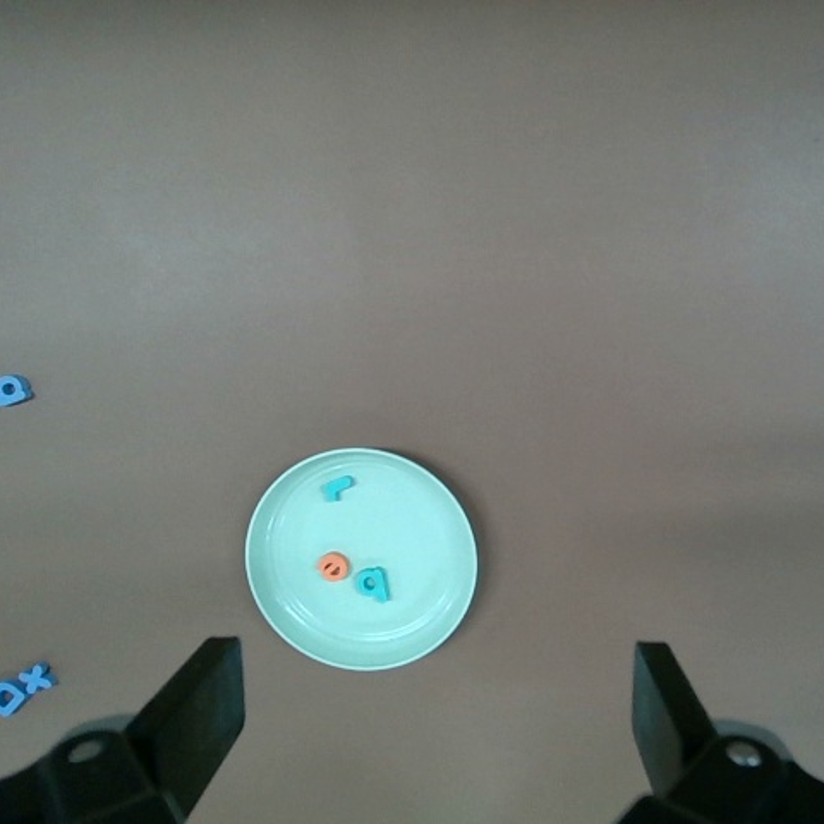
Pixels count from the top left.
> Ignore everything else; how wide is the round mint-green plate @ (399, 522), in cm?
around 19.8 centimetres
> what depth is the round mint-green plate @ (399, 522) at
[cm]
around 57.8 centimetres
